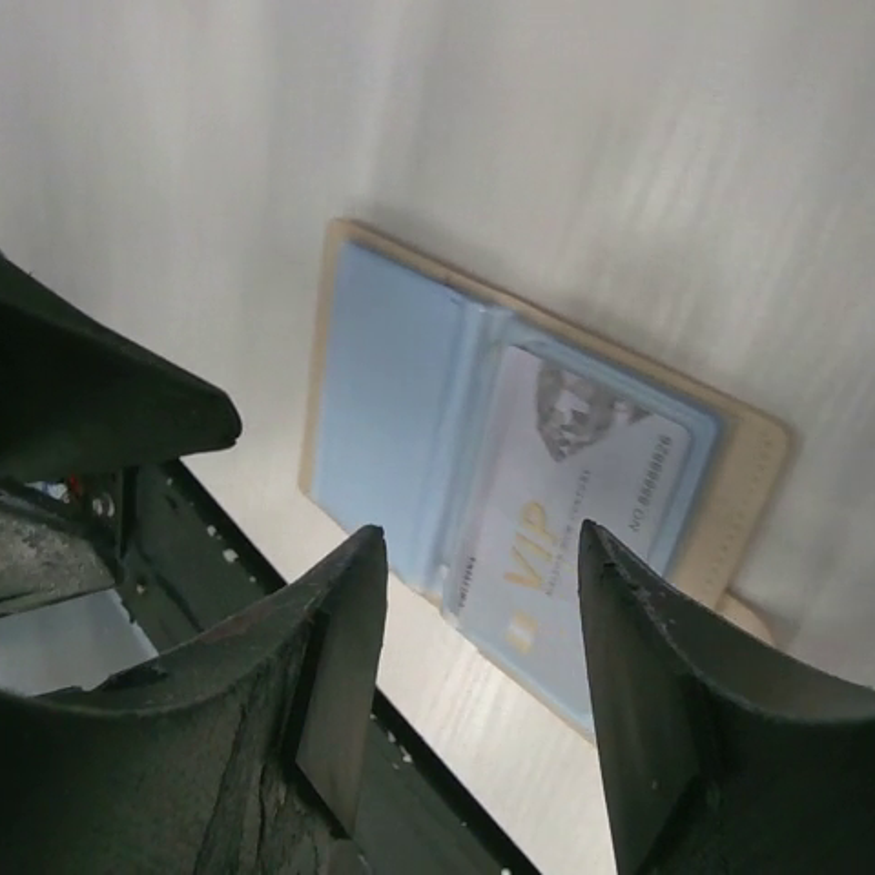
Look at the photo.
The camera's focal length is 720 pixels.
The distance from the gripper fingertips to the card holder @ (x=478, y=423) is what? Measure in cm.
6 centimetres
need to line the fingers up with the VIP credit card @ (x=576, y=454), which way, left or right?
right
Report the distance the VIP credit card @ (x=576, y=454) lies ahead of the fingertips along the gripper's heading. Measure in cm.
3 centimetres
